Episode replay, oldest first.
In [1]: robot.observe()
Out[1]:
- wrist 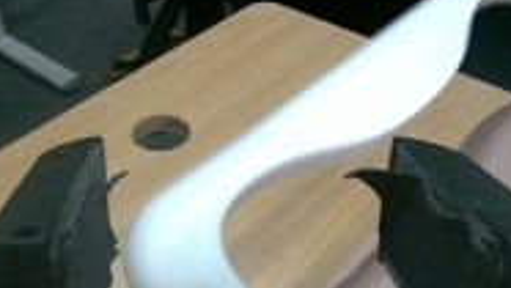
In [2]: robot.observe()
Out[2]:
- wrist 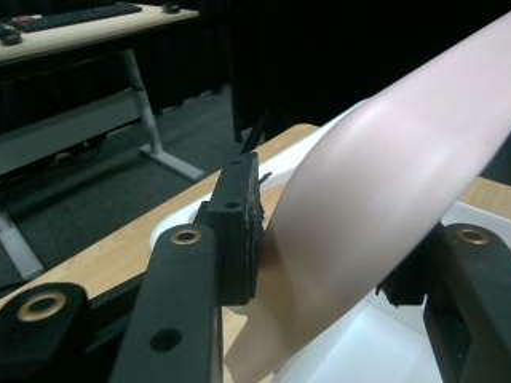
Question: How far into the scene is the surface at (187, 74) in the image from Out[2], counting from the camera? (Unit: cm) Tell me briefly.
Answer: Approximately 240.7 centimetres.

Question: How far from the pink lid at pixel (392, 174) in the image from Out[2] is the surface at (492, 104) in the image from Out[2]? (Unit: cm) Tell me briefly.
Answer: ~3.0 centimetres

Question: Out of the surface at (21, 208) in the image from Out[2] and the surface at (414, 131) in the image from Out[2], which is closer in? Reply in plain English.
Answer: Should be the surface at (414, 131) in the image from Out[2].

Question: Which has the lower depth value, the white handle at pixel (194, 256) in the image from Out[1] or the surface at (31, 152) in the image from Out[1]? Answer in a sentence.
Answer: It looks like the white handle at pixel (194, 256) in the image from Out[1] is nearer.

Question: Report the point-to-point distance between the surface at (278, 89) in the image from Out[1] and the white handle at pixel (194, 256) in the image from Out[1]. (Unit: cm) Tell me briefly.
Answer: roughly 44.5 centimetres

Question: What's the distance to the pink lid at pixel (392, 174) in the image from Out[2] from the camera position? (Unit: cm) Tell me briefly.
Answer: 7.0 centimetres or so.

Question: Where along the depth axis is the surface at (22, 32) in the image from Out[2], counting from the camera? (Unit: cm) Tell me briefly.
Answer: Roughly 122.7 centimetres from the viewpoint.

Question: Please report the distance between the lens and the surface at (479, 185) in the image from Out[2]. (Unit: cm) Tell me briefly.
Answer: Depth: 47.2 centimetres.

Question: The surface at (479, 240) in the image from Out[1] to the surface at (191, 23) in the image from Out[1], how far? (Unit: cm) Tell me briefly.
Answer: It comes to 157.4 centimetres.

